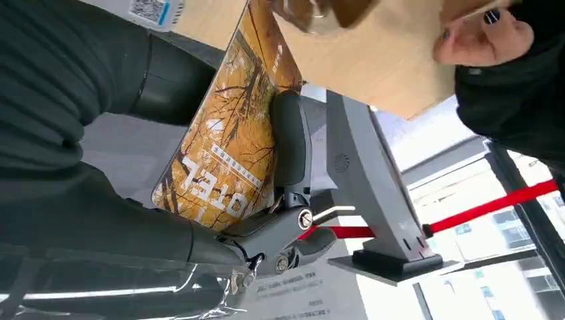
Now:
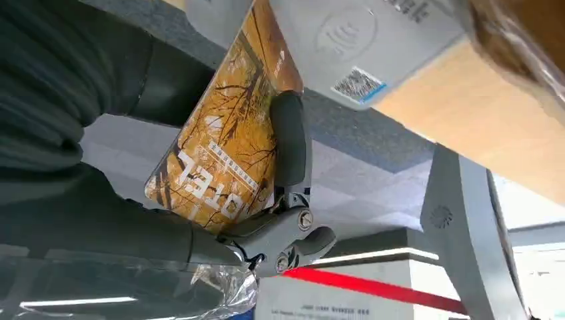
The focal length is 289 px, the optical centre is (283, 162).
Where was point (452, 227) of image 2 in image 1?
[350, 169]
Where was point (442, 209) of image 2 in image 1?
[341, 156]
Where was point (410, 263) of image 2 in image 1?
[339, 218]
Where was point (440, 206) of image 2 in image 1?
[339, 154]
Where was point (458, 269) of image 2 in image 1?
[362, 203]
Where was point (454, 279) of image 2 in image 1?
[360, 210]
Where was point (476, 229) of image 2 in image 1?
[369, 166]
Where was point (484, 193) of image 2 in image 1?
[371, 136]
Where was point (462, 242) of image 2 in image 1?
[360, 179]
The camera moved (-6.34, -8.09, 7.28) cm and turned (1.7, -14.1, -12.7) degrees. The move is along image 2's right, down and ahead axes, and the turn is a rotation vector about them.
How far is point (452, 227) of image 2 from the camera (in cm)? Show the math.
Same point in image 1: (350, 169)
Lens distortion: small
Corrected for the turn = (350, 169) rotated by (-1.7, 14.1, 12.7) degrees = (426, 203)
Parallax in x = 426 - 452 = -26 px
Pixels from centre = 426 - 283 = 143 px
Depth = (focal length * move right - pixels from centre * move ahead) / parallax = (289 * (-6.34) - 143 * 7.28) / (-26) = (-1832.26 - 1041.04) / (-26) = -2873.3 / (-26) = 110.5 cm
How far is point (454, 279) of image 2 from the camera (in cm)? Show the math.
Same point in image 1: (360, 210)
Lens distortion: small
Corrected for the turn = (360, 210) rotated by (-1.7, 14.1, 12.7) degrees = (428, 250)
Parallax in y = 250 - 279 = -29 px
Pixels from centre = 250 - 162 = 88 px
Depth = (focal length * move down - pixels from centre * move ahead) / parallax = (289 * (-8.09) - 88 * 7.28) / (-29) = (-2338.01 - 640.64) / (-29) = -2978.65 / (-29) = 102.7 cm
